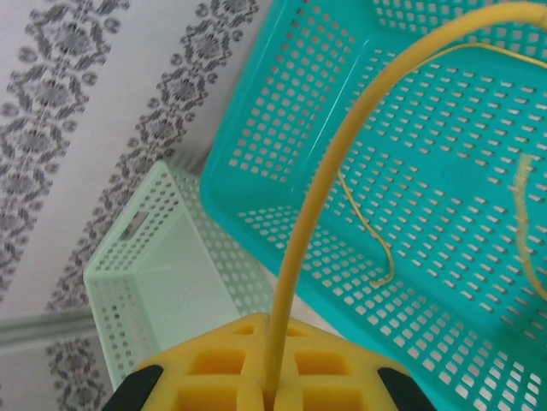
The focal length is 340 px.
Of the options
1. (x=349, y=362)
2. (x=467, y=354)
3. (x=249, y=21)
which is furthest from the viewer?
(x=249, y=21)

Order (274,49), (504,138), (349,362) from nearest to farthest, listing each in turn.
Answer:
(349,362) → (504,138) → (274,49)

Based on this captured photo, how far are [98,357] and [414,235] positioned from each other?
564mm

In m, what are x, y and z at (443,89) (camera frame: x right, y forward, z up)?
(0.157, 0.298, 0.106)

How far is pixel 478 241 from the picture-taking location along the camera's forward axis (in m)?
0.270

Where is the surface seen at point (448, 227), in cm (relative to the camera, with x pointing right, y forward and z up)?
(15.3, 28.4, -1.6)

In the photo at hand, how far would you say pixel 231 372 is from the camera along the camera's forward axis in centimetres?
7.3

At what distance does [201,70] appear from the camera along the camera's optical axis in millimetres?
416

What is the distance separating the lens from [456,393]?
0.635 feet

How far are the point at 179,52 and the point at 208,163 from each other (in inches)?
6.05

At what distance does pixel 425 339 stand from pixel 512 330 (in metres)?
0.080

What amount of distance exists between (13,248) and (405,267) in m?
0.478

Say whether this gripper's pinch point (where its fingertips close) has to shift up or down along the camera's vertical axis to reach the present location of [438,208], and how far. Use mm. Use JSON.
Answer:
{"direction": "up", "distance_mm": 34}

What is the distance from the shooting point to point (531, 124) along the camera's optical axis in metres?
0.255

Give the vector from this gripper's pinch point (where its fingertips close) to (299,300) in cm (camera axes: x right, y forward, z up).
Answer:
(3.4, 27.8, -6.8)

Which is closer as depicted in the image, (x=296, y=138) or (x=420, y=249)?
(x=420, y=249)

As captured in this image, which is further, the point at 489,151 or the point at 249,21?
the point at 249,21

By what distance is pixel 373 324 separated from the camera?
9.02 inches

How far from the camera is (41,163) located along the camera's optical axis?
38.1cm

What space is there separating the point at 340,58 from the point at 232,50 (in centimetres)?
15.1

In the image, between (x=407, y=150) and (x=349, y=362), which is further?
(x=407, y=150)

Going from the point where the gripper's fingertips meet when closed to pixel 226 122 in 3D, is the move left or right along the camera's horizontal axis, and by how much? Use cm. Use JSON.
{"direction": "left", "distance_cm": 3.9}

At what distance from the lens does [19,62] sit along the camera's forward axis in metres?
0.307

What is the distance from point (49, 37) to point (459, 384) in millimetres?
426

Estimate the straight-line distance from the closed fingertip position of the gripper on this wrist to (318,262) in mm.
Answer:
192

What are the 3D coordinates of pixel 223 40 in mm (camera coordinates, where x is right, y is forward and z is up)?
(-53, 404, 202)

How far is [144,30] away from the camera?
13.68 inches
